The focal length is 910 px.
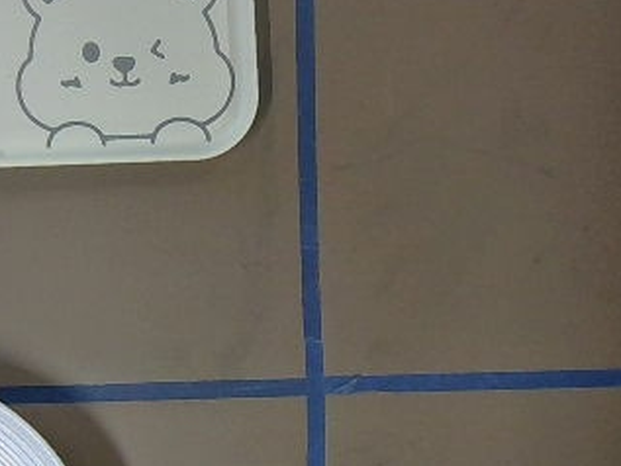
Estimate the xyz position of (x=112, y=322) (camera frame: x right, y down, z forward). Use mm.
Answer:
(-109, 49, 498)

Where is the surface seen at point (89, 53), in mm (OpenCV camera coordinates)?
(-119, -96, 495)

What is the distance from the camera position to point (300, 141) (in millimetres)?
501

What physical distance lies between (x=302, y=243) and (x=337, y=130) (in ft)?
0.21

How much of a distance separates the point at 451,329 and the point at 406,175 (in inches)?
3.50

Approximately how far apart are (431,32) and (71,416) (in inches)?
11.35

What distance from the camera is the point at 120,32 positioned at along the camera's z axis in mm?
496

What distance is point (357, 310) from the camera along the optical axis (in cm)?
50.2

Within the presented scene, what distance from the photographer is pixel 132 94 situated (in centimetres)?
49.6

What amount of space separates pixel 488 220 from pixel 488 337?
2.56 inches

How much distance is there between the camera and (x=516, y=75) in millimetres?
505

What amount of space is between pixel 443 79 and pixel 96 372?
24.9cm

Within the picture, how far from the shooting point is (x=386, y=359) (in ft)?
1.65

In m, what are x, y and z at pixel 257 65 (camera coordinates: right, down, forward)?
(-0.029, -0.090, 0.500)

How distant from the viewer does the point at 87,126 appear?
0.49 metres

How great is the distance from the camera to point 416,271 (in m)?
0.50

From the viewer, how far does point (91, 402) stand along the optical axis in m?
0.50

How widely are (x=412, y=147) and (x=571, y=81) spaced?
0.09m
